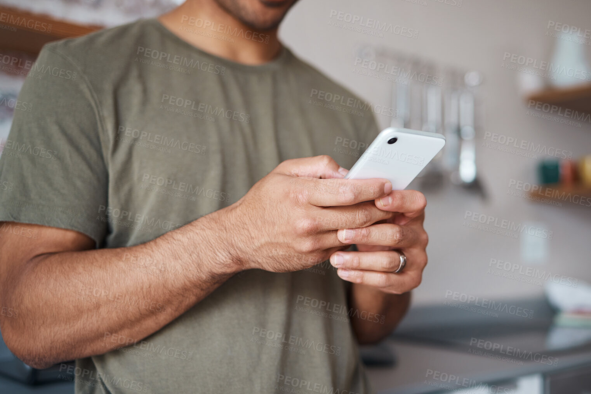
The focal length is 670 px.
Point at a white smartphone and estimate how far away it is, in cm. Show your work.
Pixel: (397, 156)
Edge pixels: (344, 177), (444, 138)
Span in the image = √((444 − 344)² + (177 − 138)²) = 107 px
True span ≈ 9.5 cm
Distance from the camera = focal length × true span ÷ span in the image = 670 × 9.5 ÷ 107 = 59.5 cm
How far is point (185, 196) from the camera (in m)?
0.72
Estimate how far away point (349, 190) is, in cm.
59.2
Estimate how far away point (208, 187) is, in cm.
73.4
